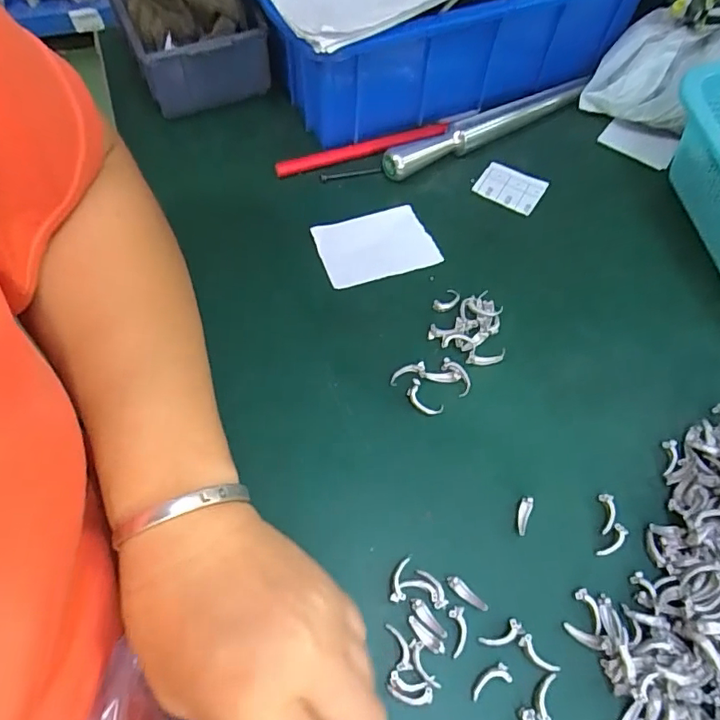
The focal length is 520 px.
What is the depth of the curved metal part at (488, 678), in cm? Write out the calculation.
Endpoints: (471, 694), (510, 673)
True span ~ 2.0 cm
Span in pixels = sqrt((510 - 471)**2 + (694 - 673)**2) = 44 px
Depth = focal length * true span / span in pixels = 520 * 2.0 / 44 = 23.6 cm
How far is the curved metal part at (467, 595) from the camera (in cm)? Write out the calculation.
Endpoints: (448, 576), (483, 611)
True span ~ 2.3 cm
Span in pixels = sqrt((483 - 448)**2 + (611 - 576)**2) = 49 px
Depth = focal length * true span / span in pixels = 520 * 2.3 / 49 = 24.4 cm
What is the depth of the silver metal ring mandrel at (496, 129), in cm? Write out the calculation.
Endpoints: (382, 170), (585, 84)
True span ~ 16.8 cm
Span in pixels = sqrt((585 - 382)**2 + (170 - 84)**2) = 220 px
Depth = focal length * true span / span in pixels = 520 * 16.8 / 220 = 39.7 cm
